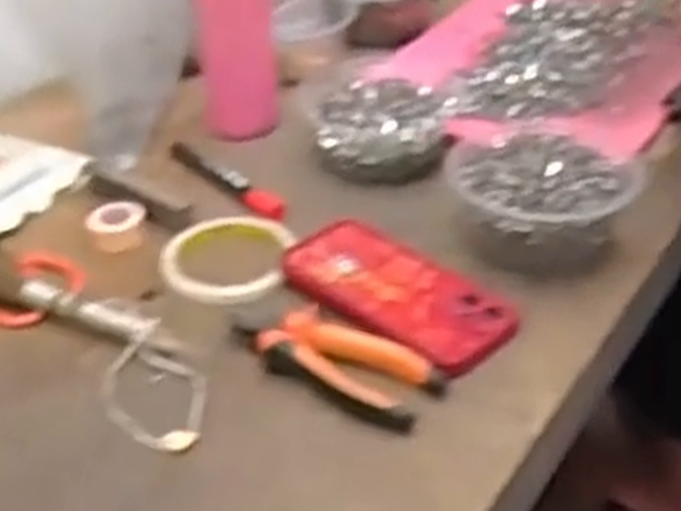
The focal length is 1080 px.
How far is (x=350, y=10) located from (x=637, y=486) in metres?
0.665

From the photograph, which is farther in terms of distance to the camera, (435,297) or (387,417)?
(435,297)

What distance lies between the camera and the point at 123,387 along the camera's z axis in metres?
0.679

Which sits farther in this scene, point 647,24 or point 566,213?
point 647,24

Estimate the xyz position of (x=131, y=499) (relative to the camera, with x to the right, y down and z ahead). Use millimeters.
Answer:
(-116, 136, 605)

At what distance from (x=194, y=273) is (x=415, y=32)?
0.437m

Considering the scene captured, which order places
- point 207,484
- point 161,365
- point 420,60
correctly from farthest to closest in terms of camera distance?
point 420,60 → point 161,365 → point 207,484

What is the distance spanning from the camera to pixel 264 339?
68.1 cm

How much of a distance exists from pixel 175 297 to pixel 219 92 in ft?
0.734

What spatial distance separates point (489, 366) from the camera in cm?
68.8

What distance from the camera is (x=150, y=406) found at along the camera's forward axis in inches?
26.20

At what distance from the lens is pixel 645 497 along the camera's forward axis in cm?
128.0

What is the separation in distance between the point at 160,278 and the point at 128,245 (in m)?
0.038

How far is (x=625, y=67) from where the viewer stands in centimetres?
98.7

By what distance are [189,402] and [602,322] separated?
10.95 inches

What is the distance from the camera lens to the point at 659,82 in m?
0.948

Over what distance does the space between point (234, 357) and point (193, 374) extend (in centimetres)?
2.8

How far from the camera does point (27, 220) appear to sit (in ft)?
2.737

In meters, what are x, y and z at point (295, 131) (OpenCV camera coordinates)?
(-0.039, -0.106, 0.927)

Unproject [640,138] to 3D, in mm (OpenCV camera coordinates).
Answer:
(249, -97, 885)

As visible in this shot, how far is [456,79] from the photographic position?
94.7 centimetres

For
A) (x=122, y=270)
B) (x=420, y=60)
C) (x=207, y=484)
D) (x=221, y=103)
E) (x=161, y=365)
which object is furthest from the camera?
(x=420, y=60)

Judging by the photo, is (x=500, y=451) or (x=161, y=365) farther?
(x=161, y=365)
